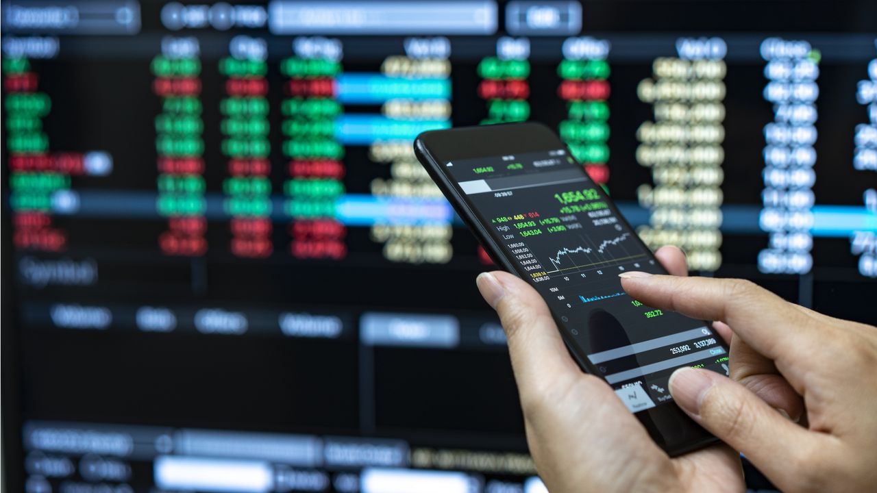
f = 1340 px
- line length pixel (121,86) to the black smartphone at (575,265): 0.307 m.
- farther object (pixel (309,332) | the black smartphone at (575,265)): Pixel (309,332).
- depth at pixel (548,68): 0.629 m.
- pixel (85,275) distance to camera: 0.687 m.
- depth of pixel (121,86): 0.671 m.
